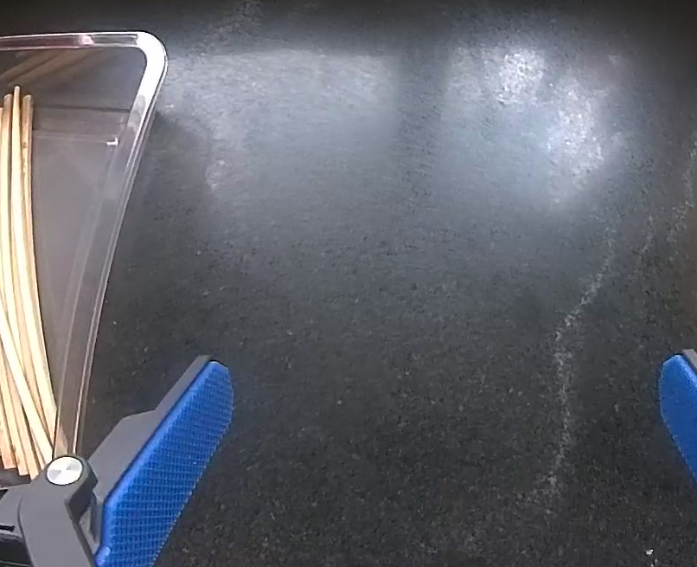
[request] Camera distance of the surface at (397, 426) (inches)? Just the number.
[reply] 9.4
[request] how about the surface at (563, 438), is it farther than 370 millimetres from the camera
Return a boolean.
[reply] false
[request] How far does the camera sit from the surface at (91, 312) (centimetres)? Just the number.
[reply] 23.2
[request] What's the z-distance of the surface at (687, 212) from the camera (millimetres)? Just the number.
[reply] 252
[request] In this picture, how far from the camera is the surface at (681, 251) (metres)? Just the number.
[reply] 0.247
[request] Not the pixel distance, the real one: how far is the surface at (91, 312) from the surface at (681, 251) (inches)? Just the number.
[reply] 11.9
